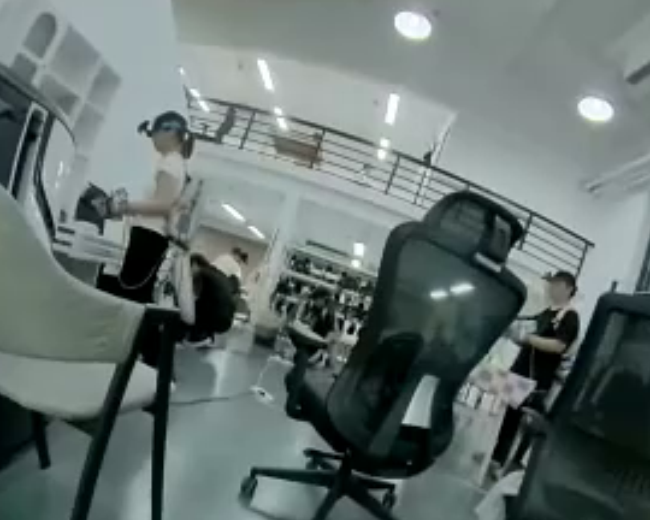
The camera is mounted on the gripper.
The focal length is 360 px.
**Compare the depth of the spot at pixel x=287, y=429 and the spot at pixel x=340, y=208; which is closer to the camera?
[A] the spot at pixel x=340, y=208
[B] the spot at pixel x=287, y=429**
B

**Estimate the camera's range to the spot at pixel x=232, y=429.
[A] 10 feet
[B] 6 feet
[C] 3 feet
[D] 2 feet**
B

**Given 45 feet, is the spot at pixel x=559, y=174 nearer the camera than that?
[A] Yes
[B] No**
A

